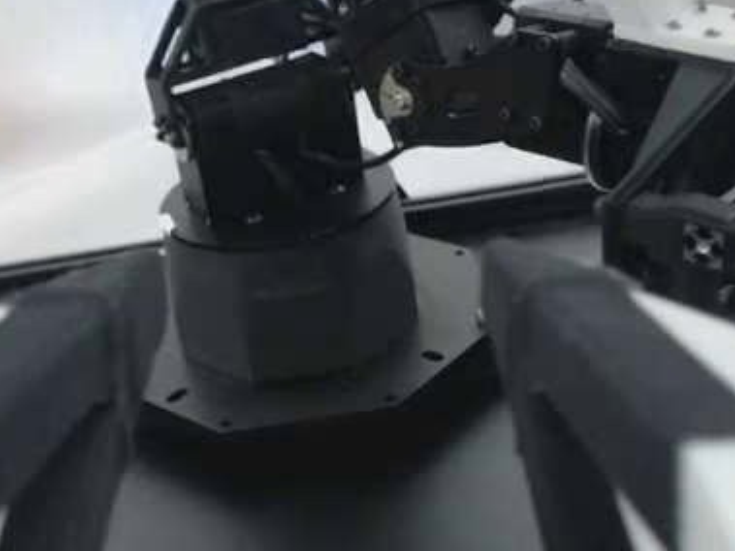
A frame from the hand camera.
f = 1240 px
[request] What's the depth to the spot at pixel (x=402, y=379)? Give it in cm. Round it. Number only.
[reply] 61
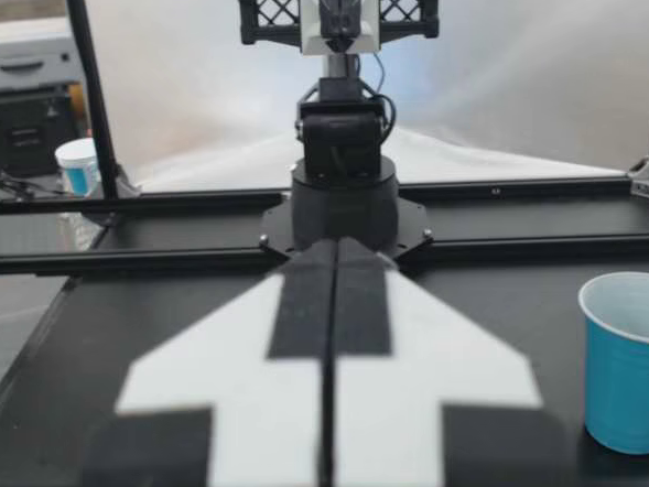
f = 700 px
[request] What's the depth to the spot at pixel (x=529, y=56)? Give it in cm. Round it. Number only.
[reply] 99
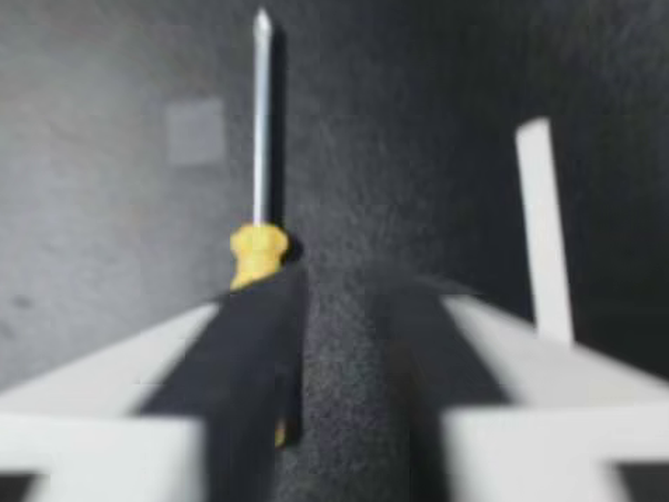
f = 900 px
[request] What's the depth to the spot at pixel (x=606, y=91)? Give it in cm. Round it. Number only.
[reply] 28
